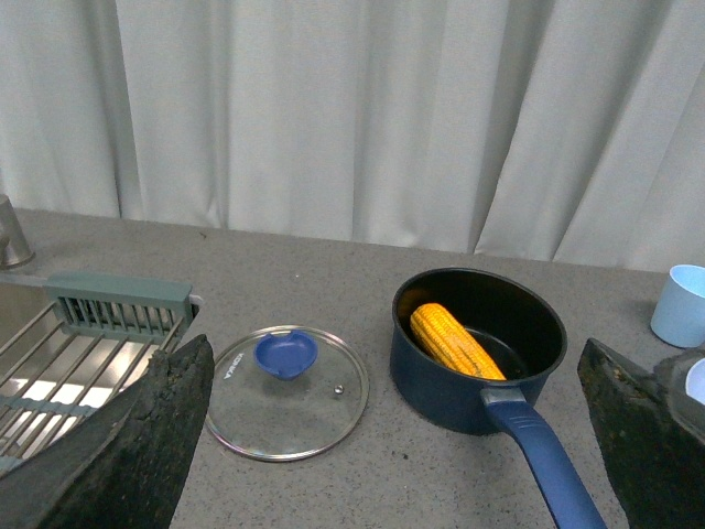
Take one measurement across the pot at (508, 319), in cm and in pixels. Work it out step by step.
Actual size ≈ 12.8 cm
Edges: (481, 433), (564, 331)
Apparent size = √((564 - 481)² + (433 - 331)²) = 132 px
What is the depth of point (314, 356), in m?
0.425
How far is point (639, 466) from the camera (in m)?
0.080
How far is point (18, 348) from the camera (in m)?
0.566
